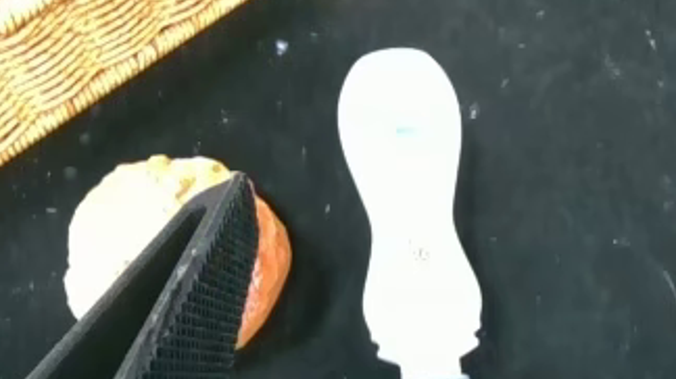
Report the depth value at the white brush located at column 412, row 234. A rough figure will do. roughly 0.24 meters
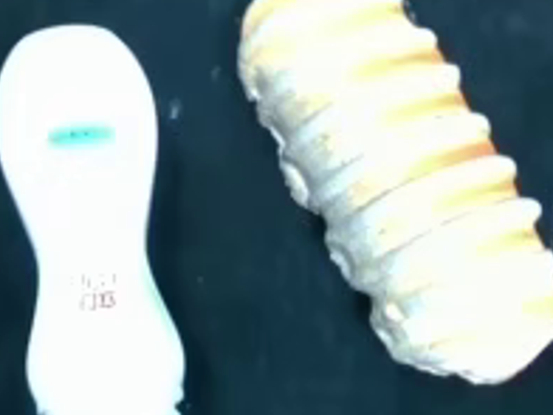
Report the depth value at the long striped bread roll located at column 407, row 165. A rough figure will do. roughly 0.28 meters
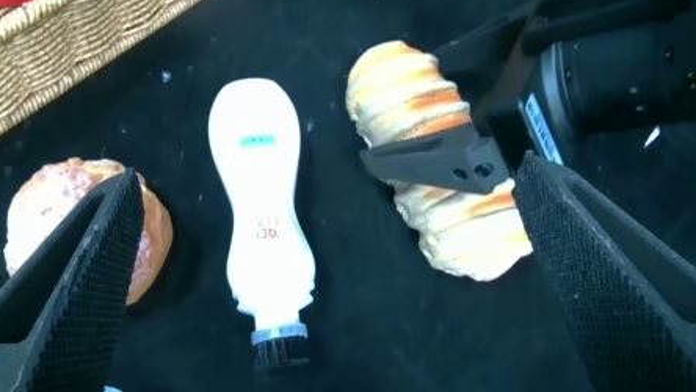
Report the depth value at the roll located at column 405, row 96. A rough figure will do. roughly 0.29 meters
